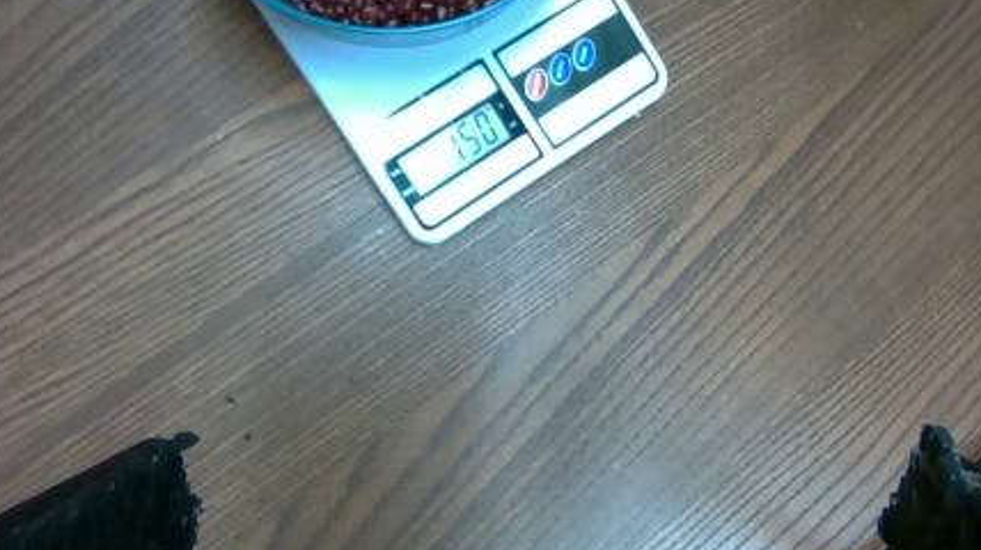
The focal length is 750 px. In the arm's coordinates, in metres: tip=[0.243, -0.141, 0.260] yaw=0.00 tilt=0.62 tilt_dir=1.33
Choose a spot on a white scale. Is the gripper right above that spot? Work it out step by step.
White scale: pixel (466, 113)
Where the gripper would land: (458, 367)
Error right in the image ≈ -0.001 m
Error up in the image ≈ 0.120 m
Image right, in the arm's axes = (cos(yaw), sin(yaw)) = (cos(0.00), sin(0.00)) = (1.000, 0.000)
Image up, in the arm's axes = (-sin(yaw), cos(yaw)) = (0.000, 1.000)
Move = error right × image right + error up × image up = -0.001 × (1.000, 0.000) + 0.120 × (0.000, 1.000) = (-0.001, 0.120) m
Target = tip + move = (0.243, -0.141) + (-0.001, 0.120) = (0.242, -0.021) m
Distance to move = √((-0.001)² + 0.120²) = 0.120 m
Lined up (within 0.02 m)? 0.120 ≥ 0.02, so no
